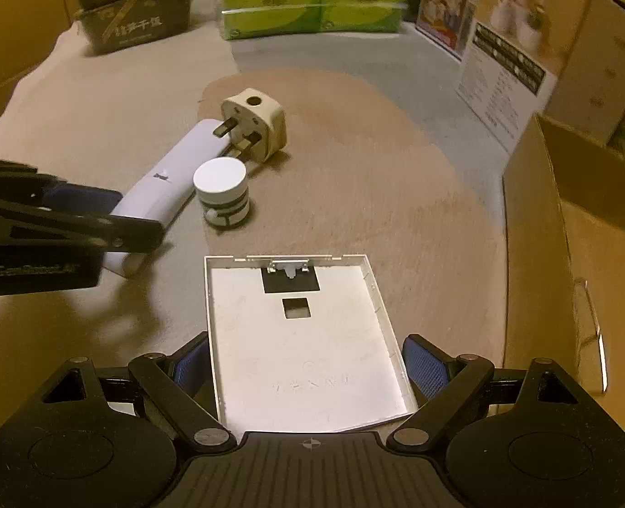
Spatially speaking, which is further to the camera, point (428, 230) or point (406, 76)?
point (406, 76)

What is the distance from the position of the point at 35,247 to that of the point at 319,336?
115 mm

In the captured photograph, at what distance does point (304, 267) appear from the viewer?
15.8 cm

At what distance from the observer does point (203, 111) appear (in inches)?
10.84

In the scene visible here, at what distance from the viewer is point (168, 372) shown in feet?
0.300

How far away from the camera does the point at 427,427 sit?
0.197 ft

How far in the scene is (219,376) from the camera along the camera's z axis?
0.406ft

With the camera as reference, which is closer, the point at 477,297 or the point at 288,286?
the point at 288,286

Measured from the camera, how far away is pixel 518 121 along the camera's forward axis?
0.799 feet

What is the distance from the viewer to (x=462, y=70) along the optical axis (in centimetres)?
30.4

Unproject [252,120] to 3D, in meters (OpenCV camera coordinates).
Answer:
(-0.038, -0.084, 0.201)

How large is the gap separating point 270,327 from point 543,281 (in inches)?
5.12

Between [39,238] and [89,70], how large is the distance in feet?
1.400

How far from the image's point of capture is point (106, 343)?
15.4 cm

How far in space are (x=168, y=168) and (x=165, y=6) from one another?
1.193 ft

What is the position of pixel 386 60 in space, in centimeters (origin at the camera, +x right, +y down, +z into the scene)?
(9.0, -23.3, 35.8)

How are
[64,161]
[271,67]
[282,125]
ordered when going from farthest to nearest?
[271,67], [64,161], [282,125]
